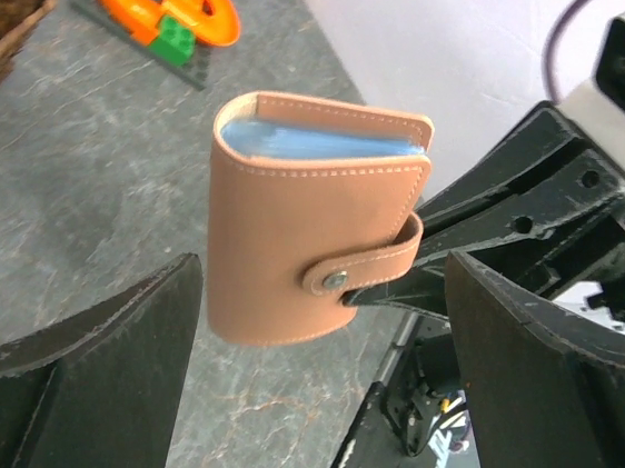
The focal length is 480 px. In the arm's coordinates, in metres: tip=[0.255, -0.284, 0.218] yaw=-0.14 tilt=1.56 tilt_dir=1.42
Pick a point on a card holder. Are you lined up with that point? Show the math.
Card holder: pixel (315, 223)
Where the gripper would land if lowered straight down: (48, 401)
Gap right in the image: about -0.002 m
Gap up in the image: about 0.014 m
Image right, in the arm's axes = (cos(yaw), sin(yaw)) = (cos(-0.14), sin(-0.14)) = (0.990, -0.140)
Image up, in the arm's axes = (-sin(yaw), cos(yaw)) = (0.140, 0.990)
Move = gap right * image right + gap up * image up = -0.002 * (0.990, -0.140) + 0.014 * (0.140, 0.990) = (0.000, 0.014) m
Goal = tip + move = (0.255, -0.284) + (0.000, 0.014) = (0.255, -0.270) m
Distance to move = sqrt(0.000^2 + 0.014^2) = 0.014 m
Lined up (within 0.02 m)? 0.014 < 0.02, so yes
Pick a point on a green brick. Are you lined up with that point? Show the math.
Green brick: pixel (174, 45)
Where the gripper would land if lowered straight down: (48, 401)
Gap right in the image: about -0.010 m (measured parallel to the ground, though from here the point appears right of the landing spot)
Gap up in the image: about 0.284 m
Image right, in the arm's axes = (cos(yaw), sin(yaw)) = (cos(-0.14), sin(-0.14)) = (0.990, -0.140)
Image up, in the arm's axes = (-sin(yaw), cos(yaw)) = (0.140, 0.990)
Move = gap right * image right + gap up * image up = -0.010 * (0.990, -0.140) + 0.284 * (0.140, 0.990) = (0.030, 0.283) m
Goal = tip + move = (0.255, -0.284) + (0.030, 0.283) = (0.285, -0.001) m
Distance to move = sqrt(0.030^2 + 0.283^2) = 0.285 m
Lined up (within 0.02 m)? 0.285 >= 0.02, so no
